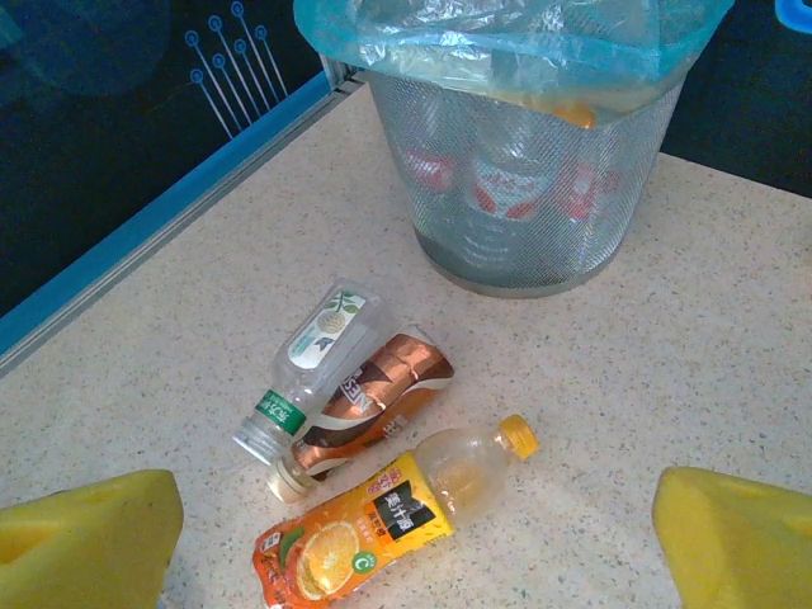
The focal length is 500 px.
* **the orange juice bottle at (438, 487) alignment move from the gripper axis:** 1.8 cm right, 17.4 cm down
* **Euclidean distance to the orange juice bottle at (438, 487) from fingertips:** 24.4 cm
